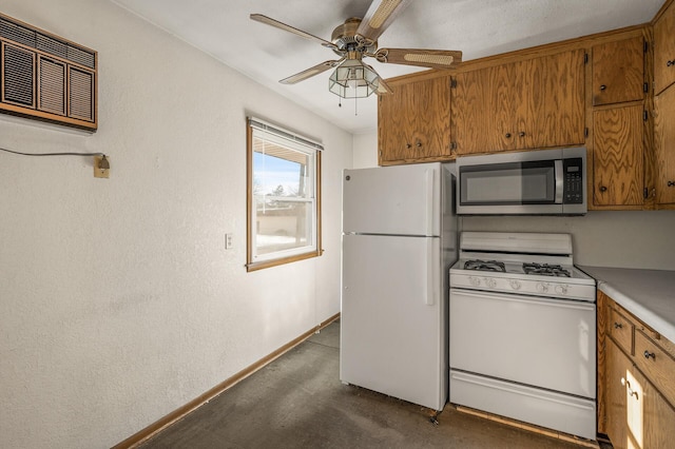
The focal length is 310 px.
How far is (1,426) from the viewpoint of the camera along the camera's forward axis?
134cm

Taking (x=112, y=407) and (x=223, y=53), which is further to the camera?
(x=223, y=53)

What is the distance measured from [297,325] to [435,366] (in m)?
1.59

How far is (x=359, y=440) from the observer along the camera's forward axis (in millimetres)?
1877

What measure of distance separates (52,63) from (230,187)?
1228 mm

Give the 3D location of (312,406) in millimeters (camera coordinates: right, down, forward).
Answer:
(-175, 1288, 2205)

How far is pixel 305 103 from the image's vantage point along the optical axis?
10.6 feet

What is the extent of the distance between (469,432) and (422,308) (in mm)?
787

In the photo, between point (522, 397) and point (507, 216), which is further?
point (507, 216)

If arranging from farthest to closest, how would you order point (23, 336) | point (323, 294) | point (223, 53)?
point (323, 294) > point (223, 53) > point (23, 336)

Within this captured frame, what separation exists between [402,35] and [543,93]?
1098 mm

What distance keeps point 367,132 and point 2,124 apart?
3577 mm

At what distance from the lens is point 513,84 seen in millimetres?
2283

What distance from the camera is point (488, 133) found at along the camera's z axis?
236 cm

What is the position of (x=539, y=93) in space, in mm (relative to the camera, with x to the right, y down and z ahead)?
(1437, -934, 2217)

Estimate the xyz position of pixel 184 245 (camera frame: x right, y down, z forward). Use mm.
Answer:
(-1038, 139, 2107)

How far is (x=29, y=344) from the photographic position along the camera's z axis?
141cm

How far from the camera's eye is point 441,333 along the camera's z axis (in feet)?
6.91

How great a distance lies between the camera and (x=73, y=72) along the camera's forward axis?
1.47 m

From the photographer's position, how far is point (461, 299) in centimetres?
212

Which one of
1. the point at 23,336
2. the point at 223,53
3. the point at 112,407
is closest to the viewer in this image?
the point at 23,336

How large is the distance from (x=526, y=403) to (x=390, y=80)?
2593 millimetres

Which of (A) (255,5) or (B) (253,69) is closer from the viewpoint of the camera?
(A) (255,5)
